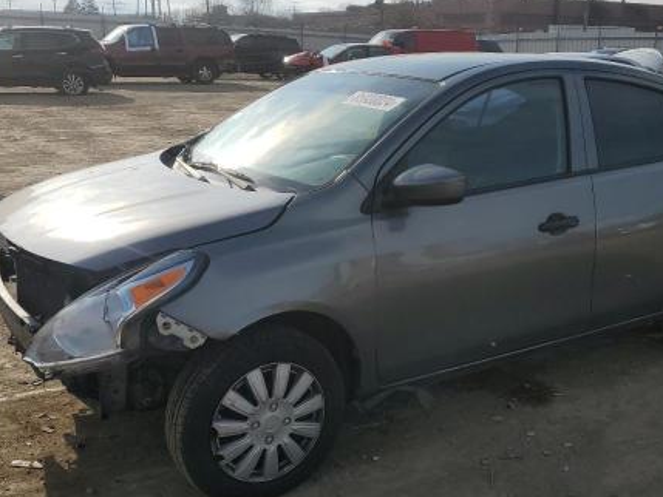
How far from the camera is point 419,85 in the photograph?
362 centimetres

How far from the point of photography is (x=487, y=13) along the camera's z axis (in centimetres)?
7397

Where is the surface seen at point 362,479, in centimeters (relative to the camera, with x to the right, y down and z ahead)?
(13, 98, 332)

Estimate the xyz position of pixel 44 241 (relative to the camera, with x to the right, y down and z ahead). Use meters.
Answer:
(-1.15, -0.03, 3.24)

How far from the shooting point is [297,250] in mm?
3027

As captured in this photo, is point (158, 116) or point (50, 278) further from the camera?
point (158, 116)

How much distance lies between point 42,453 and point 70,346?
96 centimetres

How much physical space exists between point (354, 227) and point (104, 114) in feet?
49.8

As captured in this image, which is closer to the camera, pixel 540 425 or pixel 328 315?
pixel 328 315

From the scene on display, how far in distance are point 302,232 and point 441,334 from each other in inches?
32.5

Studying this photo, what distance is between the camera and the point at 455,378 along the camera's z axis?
392 cm

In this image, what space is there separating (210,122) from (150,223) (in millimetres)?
13420

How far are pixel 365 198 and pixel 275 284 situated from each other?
1.79 ft

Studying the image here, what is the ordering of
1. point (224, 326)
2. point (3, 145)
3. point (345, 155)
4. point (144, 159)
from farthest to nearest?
point (3, 145) → point (144, 159) → point (345, 155) → point (224, 326)

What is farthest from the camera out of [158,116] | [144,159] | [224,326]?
[158,116]

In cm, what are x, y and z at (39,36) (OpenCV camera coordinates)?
(-752, -548, 2094)

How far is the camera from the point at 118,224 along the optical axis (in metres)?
3.19

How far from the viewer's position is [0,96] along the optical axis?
21.3 metres

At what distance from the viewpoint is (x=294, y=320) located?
3.12 meters

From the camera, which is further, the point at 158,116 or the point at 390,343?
the point at 158,116

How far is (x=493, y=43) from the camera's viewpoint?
970 inches

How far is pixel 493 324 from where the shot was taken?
11.7 feet

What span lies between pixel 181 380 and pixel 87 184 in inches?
53.6
